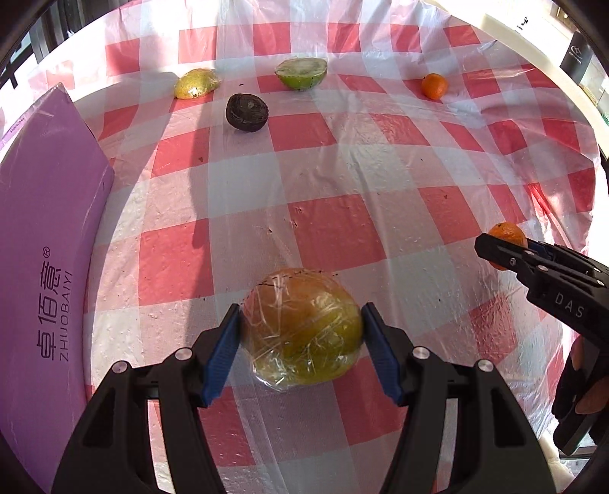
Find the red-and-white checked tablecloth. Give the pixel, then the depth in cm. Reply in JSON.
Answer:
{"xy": [342, 171], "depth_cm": 18.1}

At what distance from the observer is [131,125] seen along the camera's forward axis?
20.2cm

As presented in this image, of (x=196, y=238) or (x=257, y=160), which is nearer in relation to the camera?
(x=196, y=238)

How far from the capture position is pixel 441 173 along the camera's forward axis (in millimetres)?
195

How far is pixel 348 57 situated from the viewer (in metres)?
0.27

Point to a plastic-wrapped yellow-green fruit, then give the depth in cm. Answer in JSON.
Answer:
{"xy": [302, 326], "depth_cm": 9.1}

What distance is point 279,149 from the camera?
187mm

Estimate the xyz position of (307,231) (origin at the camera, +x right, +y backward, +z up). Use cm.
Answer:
(0.3, -15.6, 1.3)

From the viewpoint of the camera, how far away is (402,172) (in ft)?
0.62

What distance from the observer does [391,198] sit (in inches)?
6.84

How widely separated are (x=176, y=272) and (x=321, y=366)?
108mm

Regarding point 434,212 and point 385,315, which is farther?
point 434,212

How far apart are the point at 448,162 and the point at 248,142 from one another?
0.670 ft

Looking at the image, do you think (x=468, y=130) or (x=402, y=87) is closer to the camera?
(x=468, y=130)

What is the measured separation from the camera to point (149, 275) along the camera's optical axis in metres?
0.13

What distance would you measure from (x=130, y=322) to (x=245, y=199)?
0.394ft

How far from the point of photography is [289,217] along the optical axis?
0.522ft

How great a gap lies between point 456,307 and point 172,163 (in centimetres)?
25.9

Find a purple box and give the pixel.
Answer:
[45,236]

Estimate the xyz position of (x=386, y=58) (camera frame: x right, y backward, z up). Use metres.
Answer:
(0.134, -0.268, 0.312)
